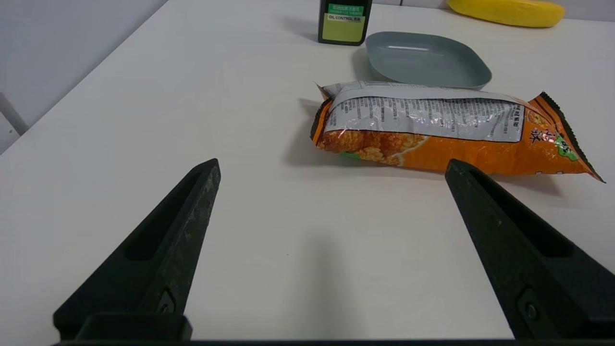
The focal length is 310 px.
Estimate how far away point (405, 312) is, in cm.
17.3
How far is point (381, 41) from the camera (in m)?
0.390
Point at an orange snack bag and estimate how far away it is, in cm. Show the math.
Location: (447, 129)
Opposite edges: (313, 120), (575, 137)
Span in pixels = √((575 − 313)² + (137 − 120)²) = 263 px
Real span ≈ 21.1 cm
Distance from the camera = focal length × real span / span in pixels = 310 × 21.1 / 263 = 24.9 cm
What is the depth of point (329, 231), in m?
0.209
